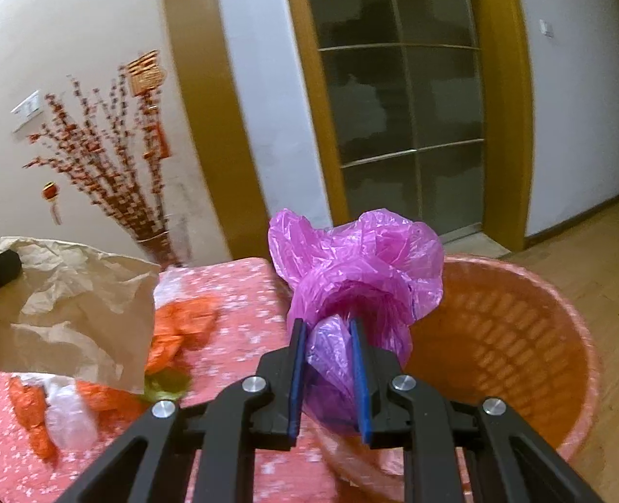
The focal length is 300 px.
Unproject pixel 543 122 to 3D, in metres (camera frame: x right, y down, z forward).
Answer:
(1.121, -0.637, 1.008)

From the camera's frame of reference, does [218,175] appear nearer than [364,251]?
No

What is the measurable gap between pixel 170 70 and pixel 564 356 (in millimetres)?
1029

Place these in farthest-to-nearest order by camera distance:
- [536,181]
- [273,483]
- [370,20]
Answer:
[536,181] > [370,20] > [273,483]

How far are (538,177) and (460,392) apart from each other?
1349mm

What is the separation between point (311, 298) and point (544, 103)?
1.576 meters

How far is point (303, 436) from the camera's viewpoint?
0.655ft

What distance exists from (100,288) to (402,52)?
135.7 cm

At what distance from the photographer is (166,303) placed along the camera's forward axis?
1.071ft

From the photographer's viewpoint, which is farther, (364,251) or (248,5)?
(248,5)

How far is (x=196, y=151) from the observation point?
2.645ft

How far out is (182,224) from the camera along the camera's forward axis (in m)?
0.629

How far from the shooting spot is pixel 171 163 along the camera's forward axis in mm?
807

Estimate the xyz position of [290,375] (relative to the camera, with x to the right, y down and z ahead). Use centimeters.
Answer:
(-0.6, 3.8, 8.5)

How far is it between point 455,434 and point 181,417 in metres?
0.072

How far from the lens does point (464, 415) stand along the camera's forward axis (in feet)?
0.209

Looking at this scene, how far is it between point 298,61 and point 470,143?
102.1 centimetres

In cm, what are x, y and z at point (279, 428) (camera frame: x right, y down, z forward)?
(-0.8, 4.5, 6.6)

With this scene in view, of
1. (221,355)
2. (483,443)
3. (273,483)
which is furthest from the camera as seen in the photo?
(221,355)

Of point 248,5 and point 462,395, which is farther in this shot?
point 248,5

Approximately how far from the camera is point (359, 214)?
4.462ft

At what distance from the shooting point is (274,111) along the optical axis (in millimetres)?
807

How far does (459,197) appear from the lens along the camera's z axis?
56.61 inches
